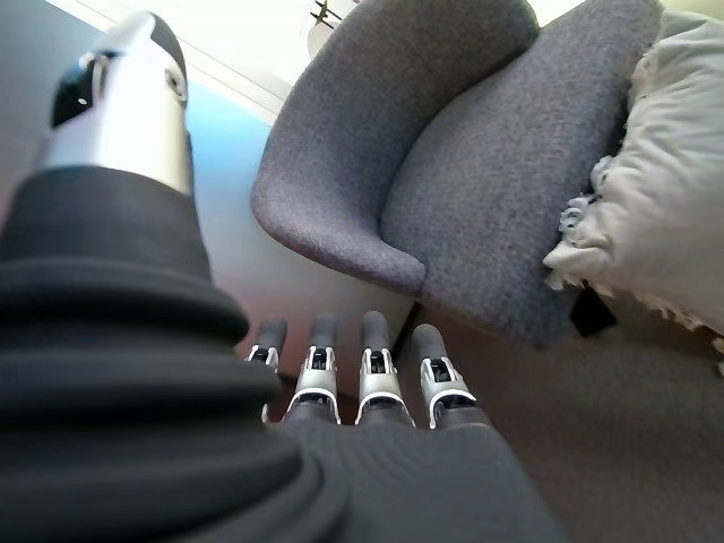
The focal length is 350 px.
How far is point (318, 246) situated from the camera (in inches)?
27.89

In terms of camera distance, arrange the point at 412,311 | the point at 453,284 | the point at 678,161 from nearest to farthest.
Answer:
1. the point at 678,161
2. the point at 453,284
3. the point at 412,311

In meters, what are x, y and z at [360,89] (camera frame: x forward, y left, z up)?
(1.012, -0.074, 0.462)

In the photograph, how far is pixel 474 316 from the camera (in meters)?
0.561

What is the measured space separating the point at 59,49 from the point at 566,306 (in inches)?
50.52

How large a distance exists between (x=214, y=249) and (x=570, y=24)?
1.037 meters

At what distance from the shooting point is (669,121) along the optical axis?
467 mm

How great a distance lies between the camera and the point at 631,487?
0.606 m

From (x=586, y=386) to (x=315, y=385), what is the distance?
0.842 metres

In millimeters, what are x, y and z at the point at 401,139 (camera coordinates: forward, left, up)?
(1063, -200, 338)

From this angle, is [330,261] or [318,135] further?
[318,135]

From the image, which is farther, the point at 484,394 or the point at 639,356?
the point at 484,394

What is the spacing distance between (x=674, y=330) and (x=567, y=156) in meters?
0.401

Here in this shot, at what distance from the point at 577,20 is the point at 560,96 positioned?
175 mm

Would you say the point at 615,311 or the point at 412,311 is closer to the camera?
the point at 615,311

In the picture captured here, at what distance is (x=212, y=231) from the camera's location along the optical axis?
1.129 m

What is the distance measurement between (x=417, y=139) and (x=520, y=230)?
58.8cm

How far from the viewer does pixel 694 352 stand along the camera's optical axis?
610 mm

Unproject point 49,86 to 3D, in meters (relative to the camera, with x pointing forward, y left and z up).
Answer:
(0.945, 0.743, 0.432)

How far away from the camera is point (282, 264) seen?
3.966 ft

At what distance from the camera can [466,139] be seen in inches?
30.48

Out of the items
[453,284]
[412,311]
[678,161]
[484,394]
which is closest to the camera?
[678,161]

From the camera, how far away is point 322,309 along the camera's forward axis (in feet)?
4.194
